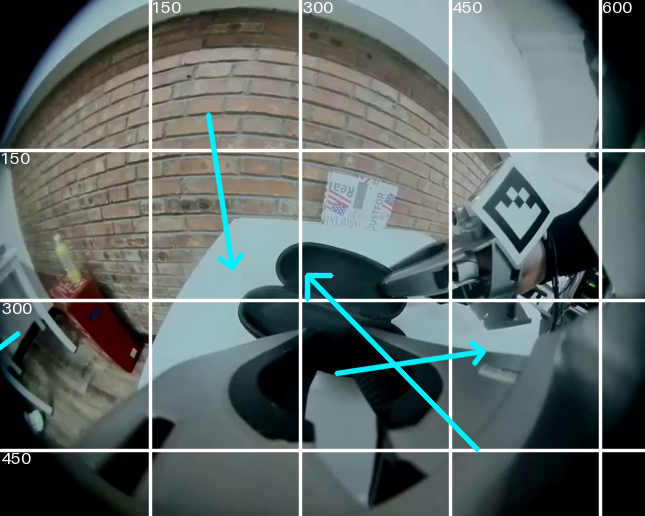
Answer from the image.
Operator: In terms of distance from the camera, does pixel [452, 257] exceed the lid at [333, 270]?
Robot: no
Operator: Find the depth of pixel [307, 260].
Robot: Pixel [307, 260] sits about 6.6 inches away.
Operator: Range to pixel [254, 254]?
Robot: It's roughly 10.4 inches from the lens.
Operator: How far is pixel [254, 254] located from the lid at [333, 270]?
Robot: Just about 6.8 inches.
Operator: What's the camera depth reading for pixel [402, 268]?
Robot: Looks like 7.0 inches.
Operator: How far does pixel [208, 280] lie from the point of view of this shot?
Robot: Roughly 7.1 inches from the viewpoint.
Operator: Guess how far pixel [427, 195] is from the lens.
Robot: I'd estimate 23.8 inches.
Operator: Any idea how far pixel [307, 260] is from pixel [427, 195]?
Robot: It's about 28.2 inches.
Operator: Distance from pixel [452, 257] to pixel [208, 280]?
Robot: About 11.4 inches, straight-line.
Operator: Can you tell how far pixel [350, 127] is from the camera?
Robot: I'd estimate 15.6 inches.
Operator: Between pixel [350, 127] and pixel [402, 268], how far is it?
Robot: About 18.7 inches, straight-line.
